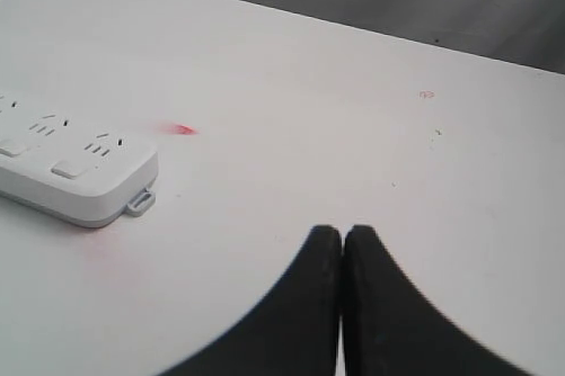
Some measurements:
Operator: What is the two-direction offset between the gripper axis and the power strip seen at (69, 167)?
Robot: left: 6.3 inches, then down: 2.4 inches
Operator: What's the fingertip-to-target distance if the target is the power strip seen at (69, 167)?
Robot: 10.9 inches
